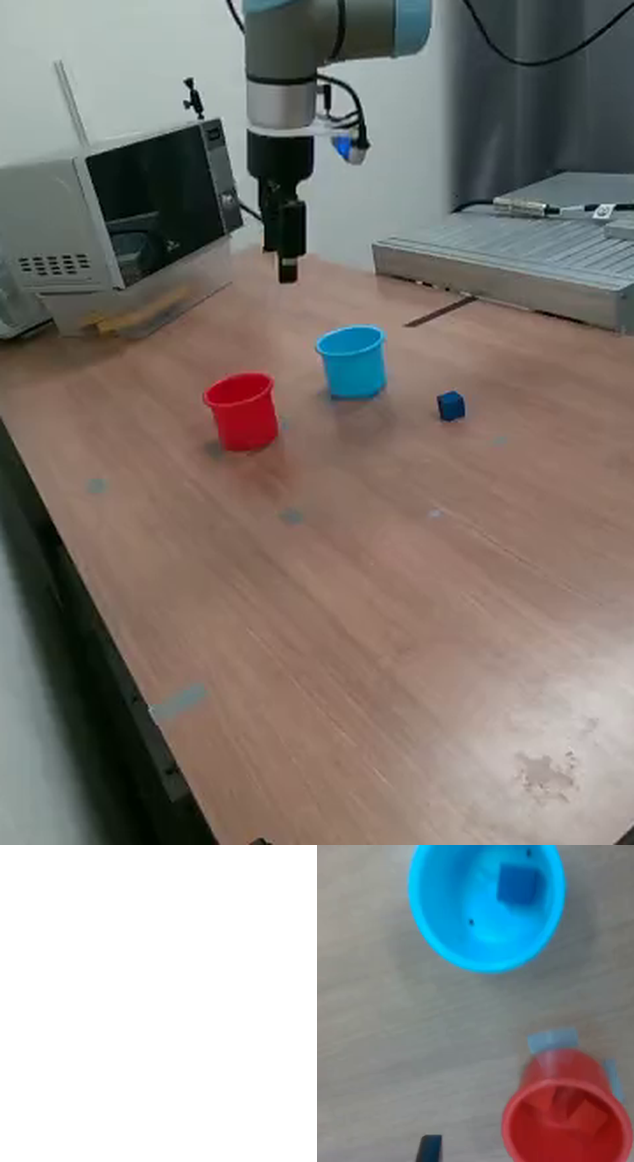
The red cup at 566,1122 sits 14.8 in from the camera.
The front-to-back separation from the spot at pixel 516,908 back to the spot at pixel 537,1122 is 2.1 in.
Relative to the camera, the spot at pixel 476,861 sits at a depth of 12.4 in.
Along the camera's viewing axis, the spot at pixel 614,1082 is 14.2 in out.
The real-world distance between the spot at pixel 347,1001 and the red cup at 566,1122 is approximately 9.3 in.
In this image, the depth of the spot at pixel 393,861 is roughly 13.2 in.
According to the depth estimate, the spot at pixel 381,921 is 14.0 in from the camera.
